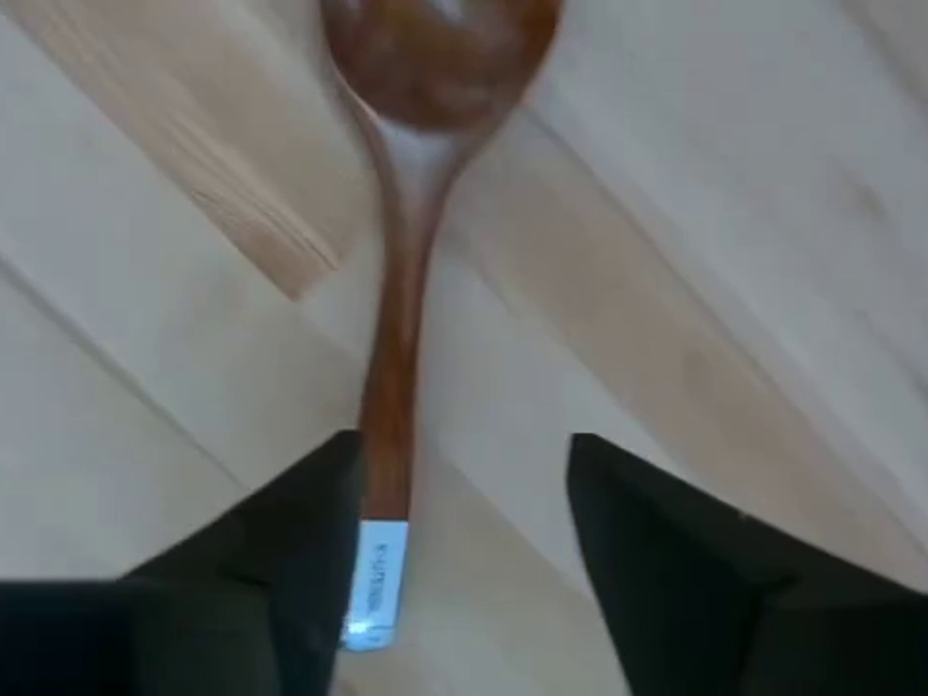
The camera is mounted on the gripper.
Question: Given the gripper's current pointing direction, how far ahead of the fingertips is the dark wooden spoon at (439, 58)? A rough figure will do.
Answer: 6 centimeters

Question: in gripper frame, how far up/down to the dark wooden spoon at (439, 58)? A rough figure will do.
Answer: up 7 centimeters

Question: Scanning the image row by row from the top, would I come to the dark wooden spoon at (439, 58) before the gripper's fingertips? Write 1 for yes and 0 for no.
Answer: 1

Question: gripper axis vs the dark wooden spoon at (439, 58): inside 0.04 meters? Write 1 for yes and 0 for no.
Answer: 0

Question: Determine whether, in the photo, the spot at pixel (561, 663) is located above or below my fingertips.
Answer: below

